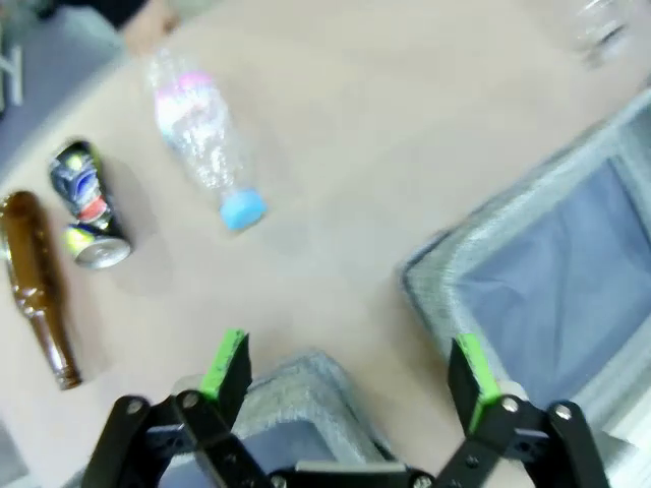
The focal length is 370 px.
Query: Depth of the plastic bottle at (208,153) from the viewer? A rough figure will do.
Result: 27cm
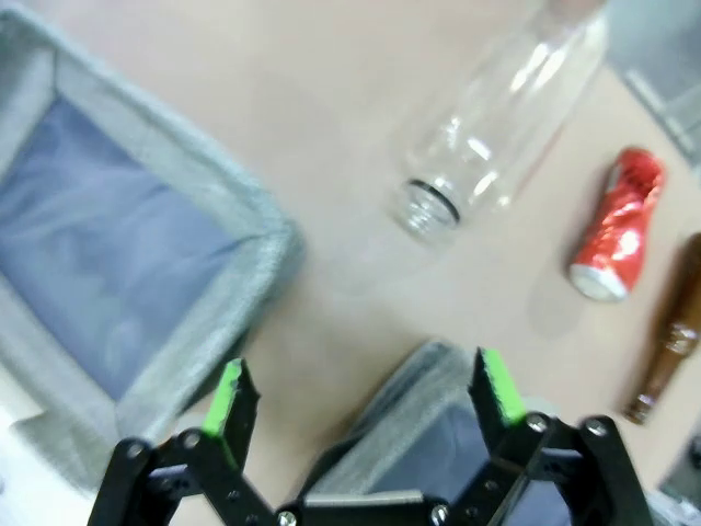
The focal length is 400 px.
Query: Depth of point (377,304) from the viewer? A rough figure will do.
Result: 27cm
